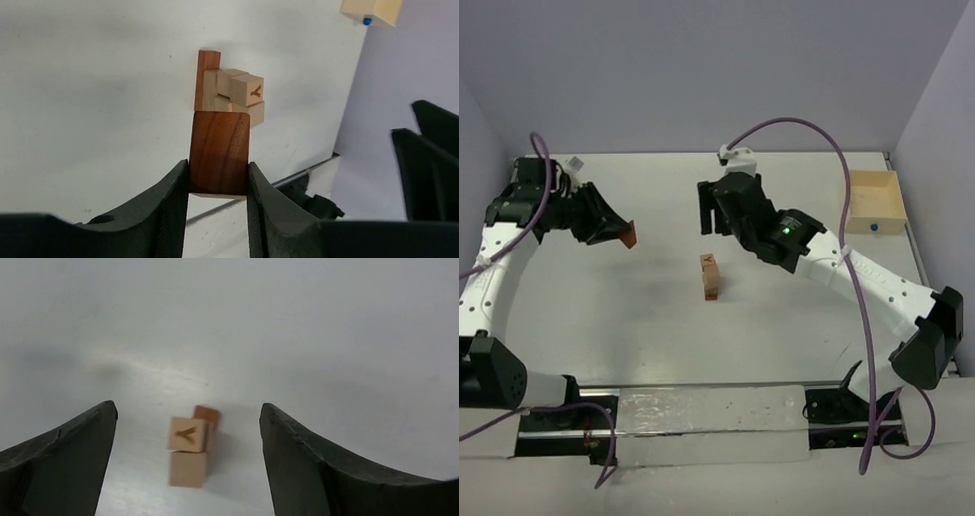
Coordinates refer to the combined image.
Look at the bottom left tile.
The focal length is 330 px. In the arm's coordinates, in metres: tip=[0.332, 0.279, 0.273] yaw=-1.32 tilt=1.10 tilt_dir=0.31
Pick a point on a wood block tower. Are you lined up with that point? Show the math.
Wood block tower: pixel (190, 452)
Going straight down, the gripper lands at: (221, 432)
Gap right in the image ≈ -0.023 m
Gap up in the image ≈ -0.022 m
Image right, in the arm's axes = (cos(yaw), sin(yaw)) = (cos(-1.32), sin(-1.32)) = (0.248, -0.969)
Image up, in the arm's axes = (-sin(yaw), cos(yaw)) = (0.969, 0.248)
Move = gap right × image right + gap up × image up = -0.023 × (0.248, -0.969) + (-0.022) × (0.969, 0.248) = (-0.027, 0.017) m
New position = tip + move = (0.332, 0.279) + (-0.027, 0.017) = (0.305, 0.296) m
Length of the move = √((-0.027)² + 0.017²) = 0.032 m
Lined up (within 0.02 m)? 0.032 ≥ 0.02, so no
